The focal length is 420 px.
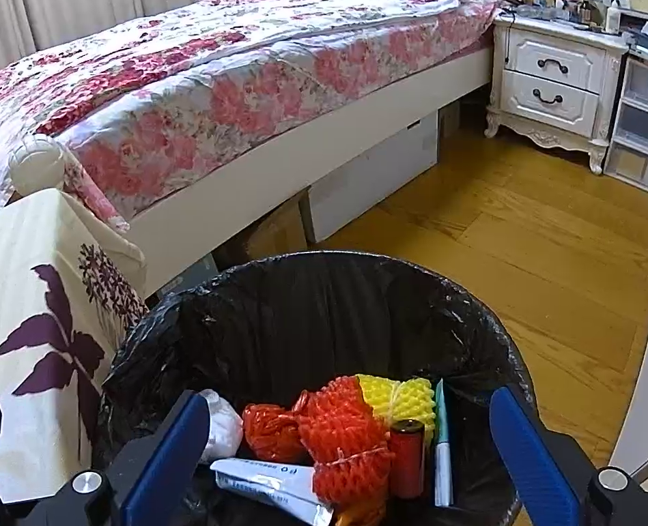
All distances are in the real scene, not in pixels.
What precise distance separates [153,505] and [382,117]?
117.8cm

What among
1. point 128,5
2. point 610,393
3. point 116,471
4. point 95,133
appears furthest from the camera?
point 128,5

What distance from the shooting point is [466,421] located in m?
0.261

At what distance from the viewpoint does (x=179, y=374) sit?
285 mm

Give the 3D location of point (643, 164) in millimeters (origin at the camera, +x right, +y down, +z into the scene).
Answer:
(1243, -413, 1264)

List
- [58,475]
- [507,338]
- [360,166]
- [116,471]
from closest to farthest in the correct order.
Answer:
[116,471] → [58,475] → [507,338] → [360,166]

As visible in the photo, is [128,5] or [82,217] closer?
[82,217]

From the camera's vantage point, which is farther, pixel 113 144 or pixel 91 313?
pixel 113 144

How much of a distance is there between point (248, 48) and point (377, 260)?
0.669 metres

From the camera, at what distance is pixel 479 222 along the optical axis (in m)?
1.244

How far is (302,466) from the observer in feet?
0.860

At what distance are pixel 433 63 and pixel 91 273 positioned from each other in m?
1.206

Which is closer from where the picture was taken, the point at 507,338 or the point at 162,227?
the point at 507,338

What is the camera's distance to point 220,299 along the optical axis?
31.4 cm

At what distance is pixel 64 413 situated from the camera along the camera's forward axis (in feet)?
0.586

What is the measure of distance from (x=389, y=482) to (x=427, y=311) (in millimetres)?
125

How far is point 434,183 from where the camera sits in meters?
1.431

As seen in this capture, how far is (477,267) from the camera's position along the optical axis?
3.600 ft

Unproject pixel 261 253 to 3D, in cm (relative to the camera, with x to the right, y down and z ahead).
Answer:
(-15.8, -2.5, 104.7)

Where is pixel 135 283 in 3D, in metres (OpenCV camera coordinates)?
(-0.245, 0.024, 0.505)

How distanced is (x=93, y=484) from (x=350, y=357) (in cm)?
26.9

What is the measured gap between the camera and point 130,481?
0.071 m

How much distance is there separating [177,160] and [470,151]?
124.8 centimetres
